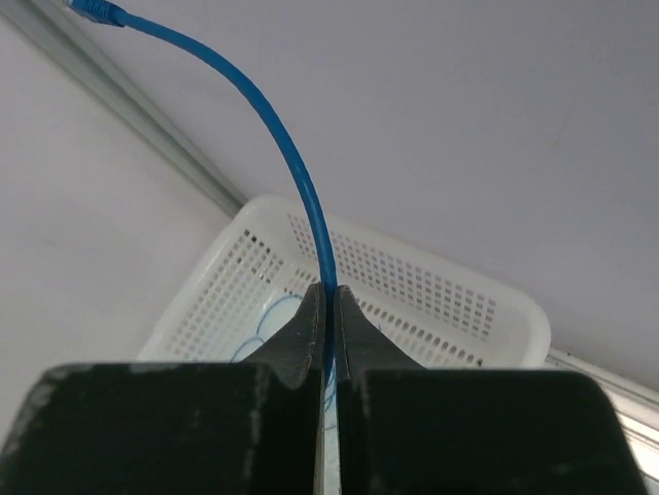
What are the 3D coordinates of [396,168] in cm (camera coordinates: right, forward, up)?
(4.3, 27.4, 5.5)

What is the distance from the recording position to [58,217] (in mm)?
389

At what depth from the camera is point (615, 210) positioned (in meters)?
0.200

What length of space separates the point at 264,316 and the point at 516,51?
0.429 meters

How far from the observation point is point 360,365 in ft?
0.257

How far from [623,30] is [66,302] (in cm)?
49.4

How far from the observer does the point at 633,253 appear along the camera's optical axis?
22.1cm

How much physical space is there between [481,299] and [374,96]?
21.6cm

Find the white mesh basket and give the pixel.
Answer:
[413, 273]

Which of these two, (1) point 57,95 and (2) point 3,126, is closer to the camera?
(2) point 3,126

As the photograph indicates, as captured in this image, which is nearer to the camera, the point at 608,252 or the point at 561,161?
the point at 561,161

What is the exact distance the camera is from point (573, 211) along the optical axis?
8.58 inches

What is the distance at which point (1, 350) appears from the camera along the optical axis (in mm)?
386

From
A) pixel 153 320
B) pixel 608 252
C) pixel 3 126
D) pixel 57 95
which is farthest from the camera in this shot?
pixel 153 320

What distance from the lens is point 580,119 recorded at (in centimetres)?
16.2

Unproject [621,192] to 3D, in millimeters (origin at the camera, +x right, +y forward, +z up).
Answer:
(134, 186, 27)

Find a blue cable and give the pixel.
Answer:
(309,197)

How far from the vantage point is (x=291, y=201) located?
0.454m

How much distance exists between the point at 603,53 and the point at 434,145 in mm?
103
